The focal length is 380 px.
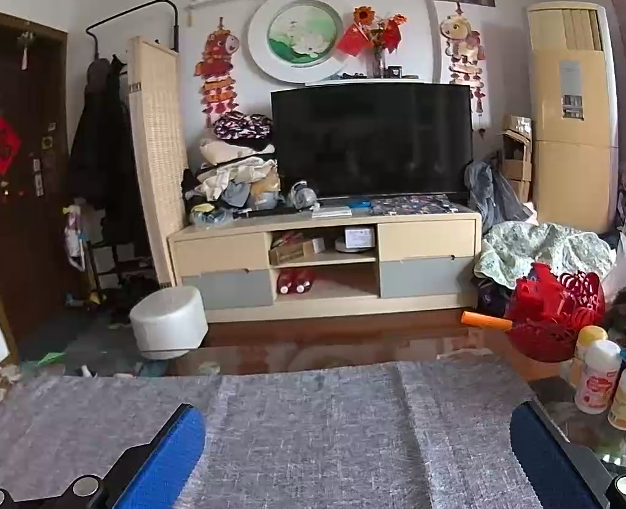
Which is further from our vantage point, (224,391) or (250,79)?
(250,79)

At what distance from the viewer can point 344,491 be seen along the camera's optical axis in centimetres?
37.4

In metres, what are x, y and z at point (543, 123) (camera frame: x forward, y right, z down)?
(1.677, 1.203, -0.750)

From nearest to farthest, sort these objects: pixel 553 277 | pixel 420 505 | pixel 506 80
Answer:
pixel 420 505, pixel 553 277, pixel 506 80

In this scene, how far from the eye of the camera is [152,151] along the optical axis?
1.66m

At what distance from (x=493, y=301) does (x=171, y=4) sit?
8.402 feet

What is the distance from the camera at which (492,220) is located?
1.73m

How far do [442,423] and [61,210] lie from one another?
260.3 centimetres

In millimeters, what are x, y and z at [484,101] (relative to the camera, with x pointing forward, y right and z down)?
(1985, 992, -951)

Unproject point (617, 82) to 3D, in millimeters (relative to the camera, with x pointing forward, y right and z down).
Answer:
(1405, 1593, -1024)

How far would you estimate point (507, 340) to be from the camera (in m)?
0.66

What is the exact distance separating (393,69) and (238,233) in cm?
127.6

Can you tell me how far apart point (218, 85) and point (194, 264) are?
43.52 inches

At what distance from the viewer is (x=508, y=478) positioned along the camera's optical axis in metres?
0.34

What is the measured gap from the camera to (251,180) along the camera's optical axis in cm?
195.9

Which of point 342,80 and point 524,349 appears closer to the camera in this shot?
point 524,349

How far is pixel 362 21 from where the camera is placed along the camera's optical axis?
1.86 meters

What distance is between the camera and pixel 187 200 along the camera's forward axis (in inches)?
79.23

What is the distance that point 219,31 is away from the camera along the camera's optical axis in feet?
6.56

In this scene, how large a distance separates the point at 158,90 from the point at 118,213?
0.81m

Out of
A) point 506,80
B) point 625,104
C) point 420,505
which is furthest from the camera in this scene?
point 506,80

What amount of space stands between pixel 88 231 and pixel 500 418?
2495 millimetres
